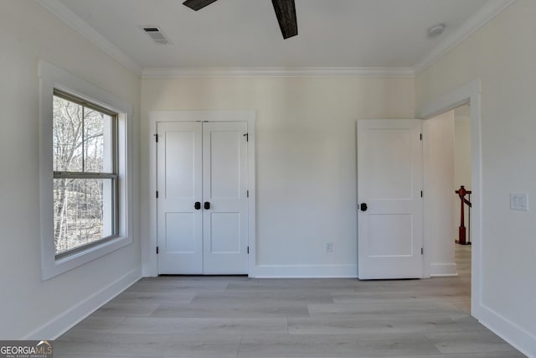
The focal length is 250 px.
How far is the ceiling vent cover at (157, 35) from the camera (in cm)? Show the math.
Edges: (148, 26), (165, 44)
Real span ≈ 24.5 cm
Span in pixels = √((165 - 148)² + (44 - 26)²) = 25 px
Depth = focal length · real span / span in pixels = 250 · 24.5 / 25 = 245.0 cm
